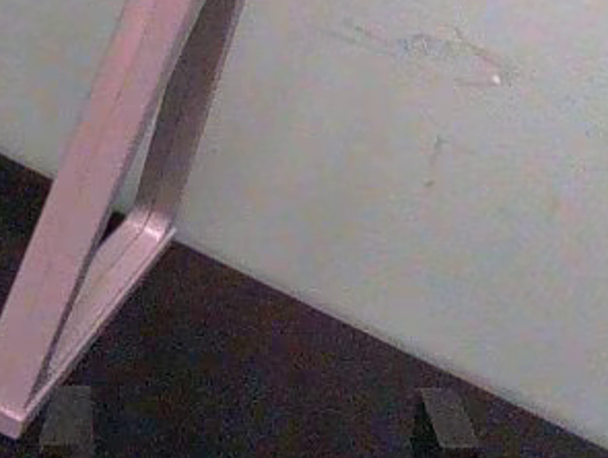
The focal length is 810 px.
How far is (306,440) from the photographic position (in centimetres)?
36.3

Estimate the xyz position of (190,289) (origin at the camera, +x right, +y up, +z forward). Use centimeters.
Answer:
(-5.8, -3.1, 41.5)

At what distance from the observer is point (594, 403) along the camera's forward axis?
1.477ft

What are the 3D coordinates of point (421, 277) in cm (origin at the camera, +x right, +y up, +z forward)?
(6.0, -2.4, 43.6)

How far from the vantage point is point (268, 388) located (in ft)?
1.247

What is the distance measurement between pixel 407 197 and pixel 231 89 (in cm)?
10.4

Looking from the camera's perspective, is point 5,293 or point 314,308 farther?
point 314,308

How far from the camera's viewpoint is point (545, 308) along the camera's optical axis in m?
0.432

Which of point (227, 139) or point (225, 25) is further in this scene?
point (227, 139)

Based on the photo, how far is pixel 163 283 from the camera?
41.1cm

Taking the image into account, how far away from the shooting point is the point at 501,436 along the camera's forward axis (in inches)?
16.67

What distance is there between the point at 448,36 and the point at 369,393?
0.175 meters

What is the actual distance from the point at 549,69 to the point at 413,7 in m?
0.068

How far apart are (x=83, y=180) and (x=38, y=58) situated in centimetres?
18.8

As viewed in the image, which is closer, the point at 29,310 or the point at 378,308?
the point at 29,310

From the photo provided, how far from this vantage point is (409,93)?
0.397m

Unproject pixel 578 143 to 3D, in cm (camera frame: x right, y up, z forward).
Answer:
(12.8, 4.1, 39.4)

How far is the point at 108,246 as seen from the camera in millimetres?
393

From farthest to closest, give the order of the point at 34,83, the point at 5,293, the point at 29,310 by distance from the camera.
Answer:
the point at 34,83 > the point at 5,293 > the point at 29,310

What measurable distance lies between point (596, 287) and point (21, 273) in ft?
0.923

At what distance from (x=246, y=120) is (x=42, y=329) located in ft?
0.554

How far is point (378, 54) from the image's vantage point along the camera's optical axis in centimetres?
39.1

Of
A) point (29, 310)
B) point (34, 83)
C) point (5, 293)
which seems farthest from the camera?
point (34, 83)
